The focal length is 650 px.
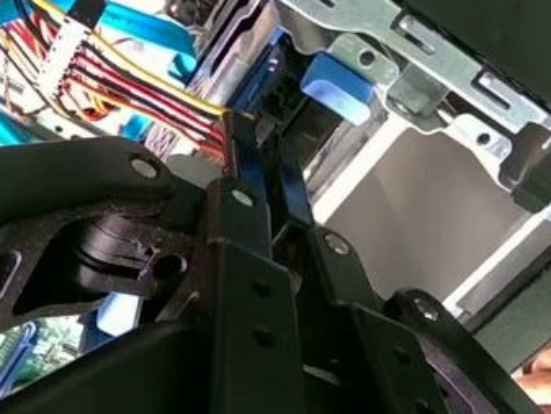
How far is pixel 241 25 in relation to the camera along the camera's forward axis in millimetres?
189

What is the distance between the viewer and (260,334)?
86 millimetres

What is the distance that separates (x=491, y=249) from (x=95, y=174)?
11.4 cm

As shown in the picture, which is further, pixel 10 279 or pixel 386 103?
pixel 386 103

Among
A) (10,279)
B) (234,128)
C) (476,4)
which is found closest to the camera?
(10,279)

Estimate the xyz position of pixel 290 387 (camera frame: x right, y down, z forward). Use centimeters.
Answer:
(0.2, 2.2, 7.8)

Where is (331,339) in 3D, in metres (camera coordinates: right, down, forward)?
(0.009, 0.021, 0.105)

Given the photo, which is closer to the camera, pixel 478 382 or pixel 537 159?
pixel 478 382

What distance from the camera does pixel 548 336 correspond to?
17.3cm

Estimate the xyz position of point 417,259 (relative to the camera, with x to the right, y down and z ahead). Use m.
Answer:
(0.049, 0.018, 0.231)

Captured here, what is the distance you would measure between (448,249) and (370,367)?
13.1cm

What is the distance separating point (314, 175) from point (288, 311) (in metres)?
0.082

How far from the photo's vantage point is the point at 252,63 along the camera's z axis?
161mm

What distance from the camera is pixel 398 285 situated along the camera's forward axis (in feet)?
0.770

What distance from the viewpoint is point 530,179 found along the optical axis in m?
0.156

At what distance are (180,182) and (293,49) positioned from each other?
5.3 cm

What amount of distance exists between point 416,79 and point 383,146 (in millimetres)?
18

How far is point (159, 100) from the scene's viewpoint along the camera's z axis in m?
0.155

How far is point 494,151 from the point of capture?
16.2cm

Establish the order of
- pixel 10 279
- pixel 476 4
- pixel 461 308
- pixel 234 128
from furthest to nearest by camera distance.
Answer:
pixel 461 308 > pixel 234 128 > pixel 476 4 > pixel 10 279

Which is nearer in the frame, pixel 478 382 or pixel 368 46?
pixel 478 382

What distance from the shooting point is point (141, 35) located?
0.187 m

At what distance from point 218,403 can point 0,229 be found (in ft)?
0.119
